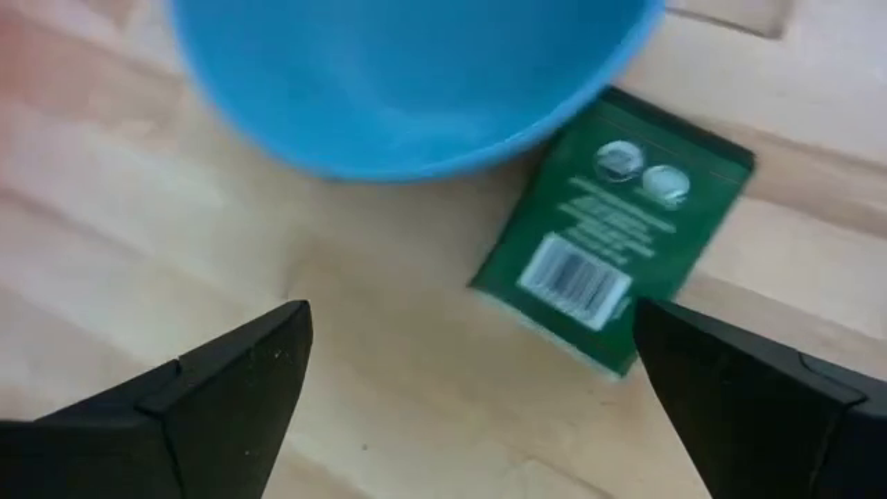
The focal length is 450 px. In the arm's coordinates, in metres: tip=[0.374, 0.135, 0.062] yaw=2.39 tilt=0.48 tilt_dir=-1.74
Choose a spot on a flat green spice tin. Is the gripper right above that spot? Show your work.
Flat green spice tin: pixel (614, 250)
Spot straight below the gripper: (507, 308)
Offset right in the picture ~ 0.033 m
Offset up in the picture ~ 0.019 m
Picture right, in the arm's axes = (cos(yaw), sin(yaw)) = (cos(2.39), sin(2.39)) = (-0.731, 0.683)
Picture up, in the arm's axes = (-sin(yaw), cos(yaw)) = (-0.683, -0.731)
Move = offset right * picture right + offset up * picture up = 0.033 * (-0.731, 0.683) + 0.019 * (-0.683, -0.731) = (-0.037, 0.009) m
Target = tip + move = (0.374, 0.135) + (-0.037, 0.009) = (0.337, 0.144) m
Length of the move = sqrt((-0.037)**2 + 0.009**2) = 0.038 m
Lined up (within 0.02 m)? 0.038 >= 0.02, so no
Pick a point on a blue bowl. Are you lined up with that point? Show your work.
Blue bowl: pixel (415, 69)
Spot straight below the gripper: (507, 308)
Offset right in the picture ~ -0.041 m
Offset up in the picture ~ 0.093 m
Picture right, in the arm's axes = (cos(yaw), sin(yaw)) = (cos(2.39), sin(2.39)) = (-0.731, 0.683)
Picture up, in the arm's axes = (-sin(yaw), cos(yaw)) = (-0.683, -0.731)
Move = offset right * picture right + offset up * picture up = -0.041 * (-0.731, 0.683) + 0.093 * (-0.683, -0.731) = (-0.034, -0.096) m
Target = tip + move = (0.374, 0.135) + (-0.034, -0.096) = (0.340, 0.039) m
Length of the move = sqrt((-0.034)**2 + (-0.096)**2) = 0.102 m
Lined up (within 0.02 m)? 0.102 >= 0.02, so no
